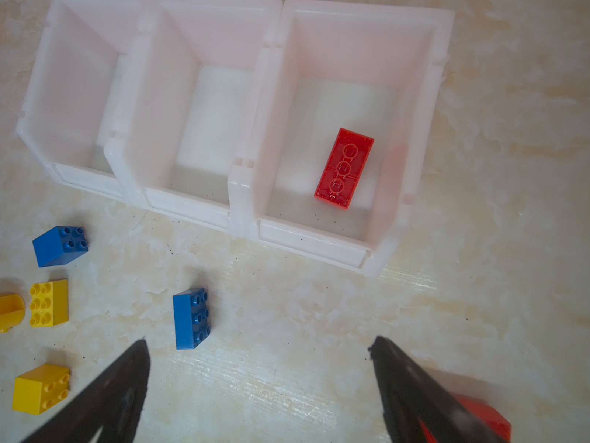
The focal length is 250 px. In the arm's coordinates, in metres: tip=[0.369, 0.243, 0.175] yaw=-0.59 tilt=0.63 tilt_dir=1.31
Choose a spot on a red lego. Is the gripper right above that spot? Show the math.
Red lego: pixel (343, 169)
Where the gripper would land: (294, 286)
Gap right in the picture ~ 0.050 m
Gap up in the picture ~ 0.103 m
Picture right, in the arm's axes = (cos(yaw), sin(yaw)) = (cos(-0.59), sin(-0.59)) = (0.831, -0.556)
Picture up, in the arm's axes = (-sin(yaw), cos(yaw)) = (0.556, 0.831)
Move = gap right * picture right + gap up * picture up = 0.050 * (0.831, -0.556) + 0.103 * (0.556, 0.831) = (0.099, 0.058) m
Goal = tip + move = (0.369, 0.243) + (0.099, 0.058) = (0.468, 0.301) m
Distance to move = sqrt(0.099**2 + 0.058**2) = 0.115 m
Lined up (within 0.02 m)? 0.115 >= 0.02, so no
